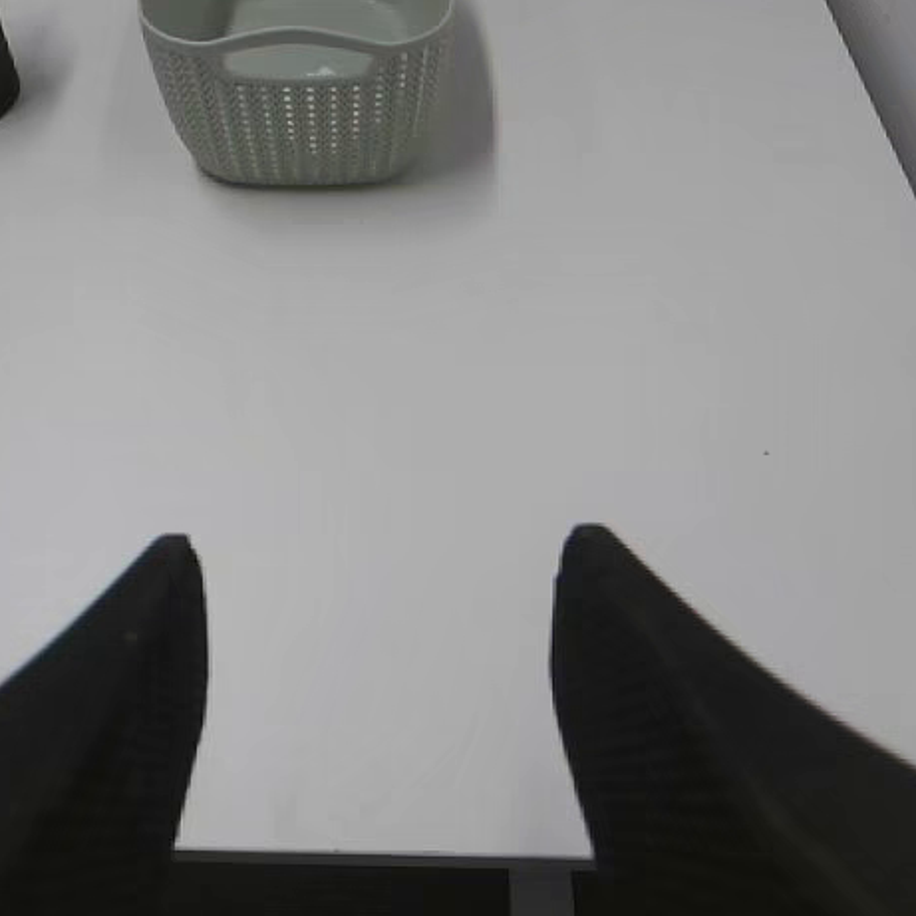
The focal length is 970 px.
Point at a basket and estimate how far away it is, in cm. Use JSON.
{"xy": [301, 70], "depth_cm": 45.1}
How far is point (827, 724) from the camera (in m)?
0.079
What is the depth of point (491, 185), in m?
0.490
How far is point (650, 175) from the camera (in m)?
0.496
